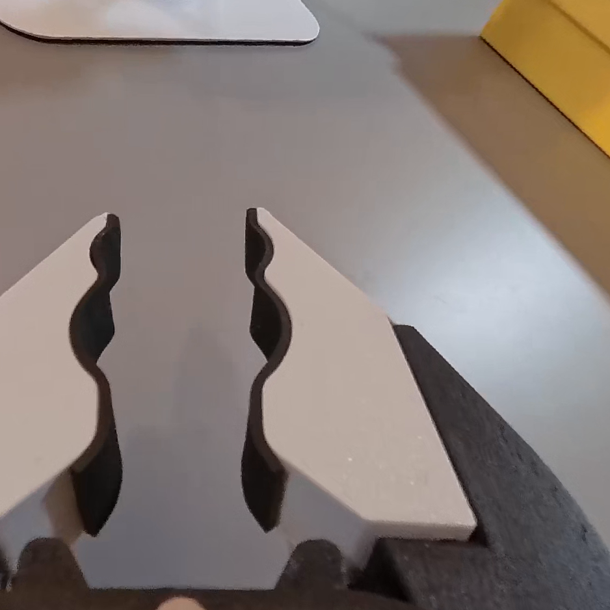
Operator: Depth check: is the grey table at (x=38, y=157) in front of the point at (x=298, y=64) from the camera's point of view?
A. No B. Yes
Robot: B
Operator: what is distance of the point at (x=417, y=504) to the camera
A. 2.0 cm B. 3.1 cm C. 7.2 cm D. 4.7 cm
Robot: C
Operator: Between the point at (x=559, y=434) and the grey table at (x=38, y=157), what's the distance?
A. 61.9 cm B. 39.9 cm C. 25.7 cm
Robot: C
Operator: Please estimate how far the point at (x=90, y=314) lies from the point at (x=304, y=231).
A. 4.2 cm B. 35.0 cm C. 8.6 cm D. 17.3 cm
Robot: D
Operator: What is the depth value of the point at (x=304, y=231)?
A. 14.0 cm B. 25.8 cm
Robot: B
